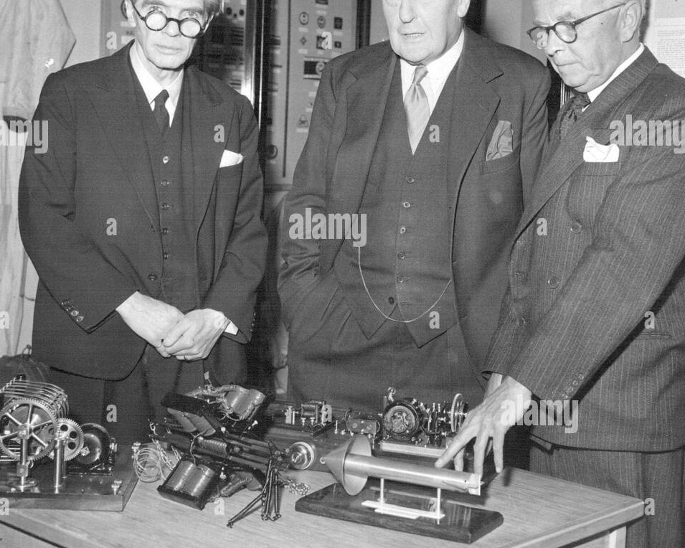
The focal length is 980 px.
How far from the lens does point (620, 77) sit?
2.24 m

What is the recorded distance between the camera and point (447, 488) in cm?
182

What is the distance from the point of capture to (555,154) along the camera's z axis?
2.28 metres

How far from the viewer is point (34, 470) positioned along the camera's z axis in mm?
1975

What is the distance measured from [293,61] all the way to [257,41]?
1.45m

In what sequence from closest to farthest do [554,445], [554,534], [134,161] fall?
[554,534] < [554,445] < [134,161]

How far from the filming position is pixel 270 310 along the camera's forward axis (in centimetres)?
563

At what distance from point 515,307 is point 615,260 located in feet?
1.19

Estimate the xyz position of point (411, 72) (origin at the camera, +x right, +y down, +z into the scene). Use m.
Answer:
(0.20, -0.57, 2.78)

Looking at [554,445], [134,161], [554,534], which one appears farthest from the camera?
[134,161]

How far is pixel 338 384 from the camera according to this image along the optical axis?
280 centimetres

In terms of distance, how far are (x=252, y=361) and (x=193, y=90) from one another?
7.87ft

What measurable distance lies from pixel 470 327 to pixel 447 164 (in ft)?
1.47

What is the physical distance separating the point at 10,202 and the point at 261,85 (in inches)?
49.8

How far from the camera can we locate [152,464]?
208 cm

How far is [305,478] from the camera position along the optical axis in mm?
2113

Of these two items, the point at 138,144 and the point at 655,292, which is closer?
the point at 655,292

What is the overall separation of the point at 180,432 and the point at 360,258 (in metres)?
0.82

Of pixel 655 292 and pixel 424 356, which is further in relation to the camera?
pixel 424 356

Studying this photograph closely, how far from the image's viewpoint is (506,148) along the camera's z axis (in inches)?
106

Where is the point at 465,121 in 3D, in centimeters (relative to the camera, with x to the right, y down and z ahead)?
(34, -42, 266)

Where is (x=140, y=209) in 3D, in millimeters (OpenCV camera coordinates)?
(-558, -179, 2683)
